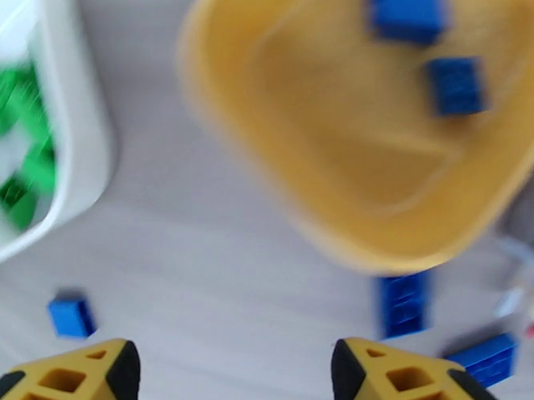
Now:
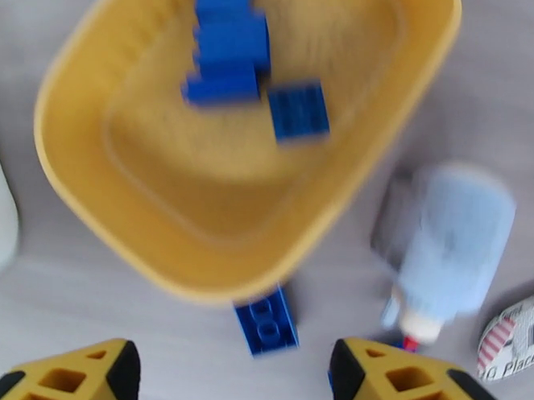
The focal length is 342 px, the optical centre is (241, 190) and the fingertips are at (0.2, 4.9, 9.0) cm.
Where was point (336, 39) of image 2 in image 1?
[485, 27]
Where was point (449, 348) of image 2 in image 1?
out of view
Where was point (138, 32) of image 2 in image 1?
out of view
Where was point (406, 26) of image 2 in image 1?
out of view
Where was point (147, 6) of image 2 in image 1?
out of view
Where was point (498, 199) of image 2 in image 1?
out of view
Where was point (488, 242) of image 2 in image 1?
out of view
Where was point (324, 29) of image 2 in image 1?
[474, 14]
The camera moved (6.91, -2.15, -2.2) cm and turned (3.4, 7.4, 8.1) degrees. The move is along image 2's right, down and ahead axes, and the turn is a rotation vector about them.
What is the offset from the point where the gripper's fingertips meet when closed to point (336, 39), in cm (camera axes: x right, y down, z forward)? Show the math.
Match in image 1: (485, 27)
Lens distortion: too large to triangulate
Depth by eye: about 19.2 cm
Right of the camera: about 5.9 cm
Down from the camera: about -9.4 cm
Offset = (right, down, depth) - fingertips = (5.9, -9.4, 19.2) - (0.2, 4.9, 9.0) = (5.7, -14.3, 10.2) cm
If I closed now, would that point be between the fingertips? no
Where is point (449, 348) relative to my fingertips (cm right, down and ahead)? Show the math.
Match in image 1: out of view, so can't triangulate
Depth by eye: about 20.3 cm
Right of the camera: about 16.2 cm
Down from the camera: about 12.4 cm
Offset = (right, down, depth) - fingertips = (16.2, 12.4, 20.3) - (0.2, 4.9, 9.0) = (16.0, 7.5, 11.3) cm
If I closed now, would that point be between the fingertips? no
